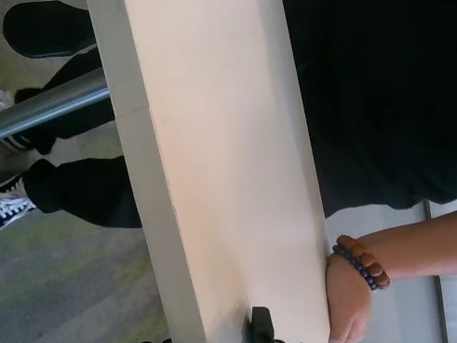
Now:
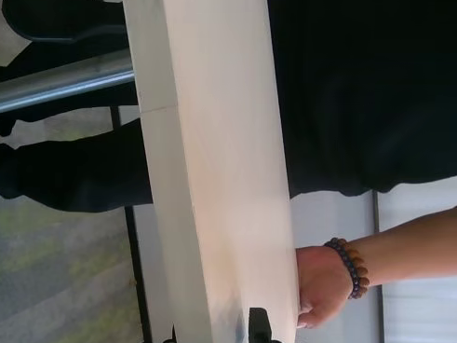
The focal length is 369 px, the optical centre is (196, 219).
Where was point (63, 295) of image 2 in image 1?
[109, 301]
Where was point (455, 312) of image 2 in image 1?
out of view
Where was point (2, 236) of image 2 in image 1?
[46, 247]
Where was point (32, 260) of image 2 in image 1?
[76, 269]
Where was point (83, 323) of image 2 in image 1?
[130, 328]
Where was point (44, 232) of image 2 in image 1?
[85, 240]
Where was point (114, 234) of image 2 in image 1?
hidden
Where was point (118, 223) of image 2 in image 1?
hidden
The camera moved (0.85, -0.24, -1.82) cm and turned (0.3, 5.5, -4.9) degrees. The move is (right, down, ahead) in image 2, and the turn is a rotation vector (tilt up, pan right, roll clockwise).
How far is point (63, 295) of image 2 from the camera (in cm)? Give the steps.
In image 1: (109, 301)
Lens distortion: small
With the camera's turn undone = (109, 301) rotated by (-0.3, -5.5, 4.9) degrees = (63, 296)
Parallax in y = 296 - 295 = 1 px, too small to triangulate
Estimated depth ~ 122.3 cm
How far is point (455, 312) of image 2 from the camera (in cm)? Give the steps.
In image 1: out of view, so can't triangulate
Estimated depth ~ 121.2 cm
